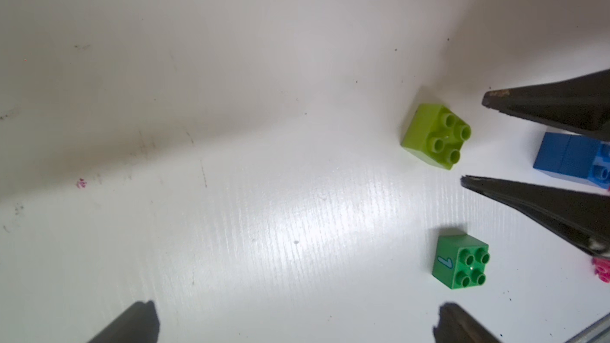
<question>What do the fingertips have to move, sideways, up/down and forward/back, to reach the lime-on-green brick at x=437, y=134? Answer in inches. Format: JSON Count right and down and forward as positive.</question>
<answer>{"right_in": 3.6, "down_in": -0.5, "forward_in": 4.4}</answer>
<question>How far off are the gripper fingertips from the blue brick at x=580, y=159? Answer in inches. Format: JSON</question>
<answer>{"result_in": 10.3}</answer>
